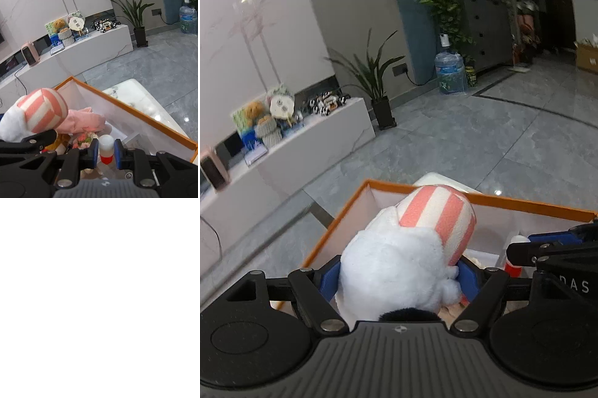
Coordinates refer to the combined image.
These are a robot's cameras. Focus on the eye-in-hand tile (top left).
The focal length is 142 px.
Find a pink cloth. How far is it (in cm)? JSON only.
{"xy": [86, 121], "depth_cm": 23.4}
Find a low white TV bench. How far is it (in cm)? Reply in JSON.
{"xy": [90, 50], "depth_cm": 129.2}
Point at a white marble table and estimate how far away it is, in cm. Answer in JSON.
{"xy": [135, 95], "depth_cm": 38.7}
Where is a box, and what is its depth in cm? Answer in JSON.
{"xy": [146, 119], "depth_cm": 18.7}
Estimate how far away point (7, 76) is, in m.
1.300
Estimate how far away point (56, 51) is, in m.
1.230
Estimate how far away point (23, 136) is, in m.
0.133
